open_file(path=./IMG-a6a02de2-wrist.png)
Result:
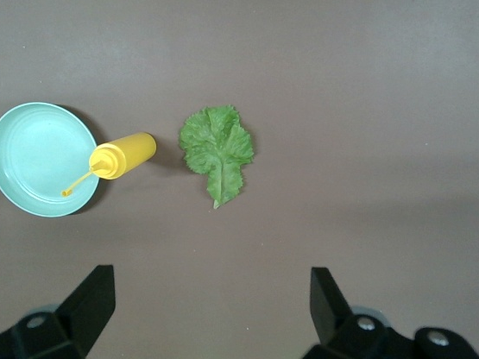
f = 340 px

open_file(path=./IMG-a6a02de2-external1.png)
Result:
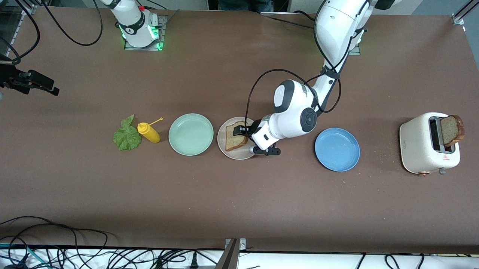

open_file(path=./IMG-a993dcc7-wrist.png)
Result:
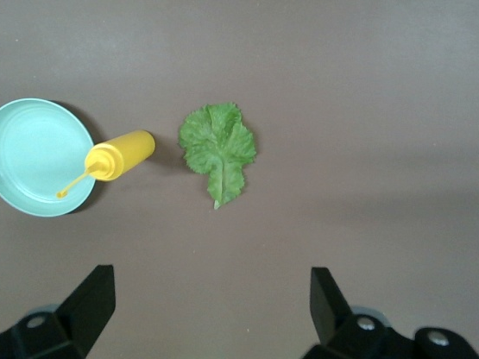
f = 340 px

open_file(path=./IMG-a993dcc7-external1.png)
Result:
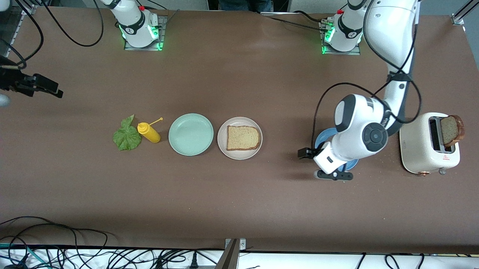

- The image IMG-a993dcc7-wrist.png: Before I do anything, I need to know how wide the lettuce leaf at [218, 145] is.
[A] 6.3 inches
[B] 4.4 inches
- [B]
